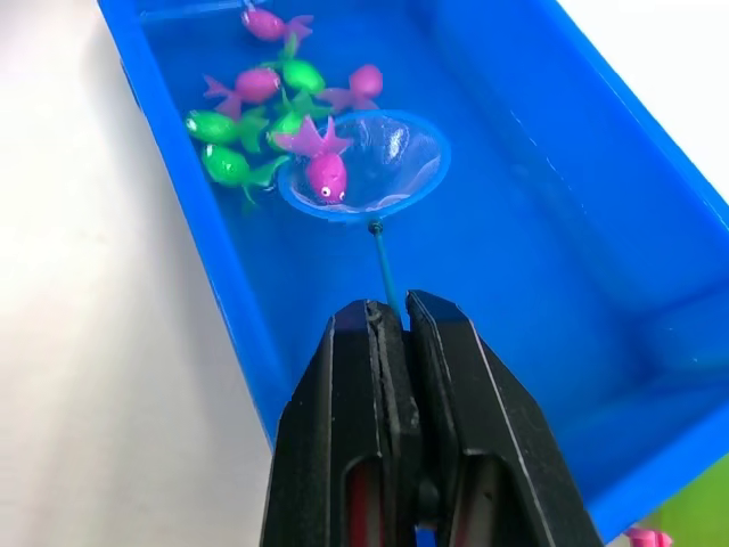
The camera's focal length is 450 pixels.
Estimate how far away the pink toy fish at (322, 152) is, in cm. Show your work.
Physical size: about 3.1 cm
Edges: (301, 126), (347, 184)
Apparent size = sqrt((347 - 301)^2 + (184 - 126)^2) = 74 px
Depth = focal length * physical size / apparent size = 450 * 3.1 / 74 = 18.9 cm
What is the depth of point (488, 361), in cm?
6.7
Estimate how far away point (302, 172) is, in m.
0.18
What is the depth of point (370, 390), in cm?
6.2
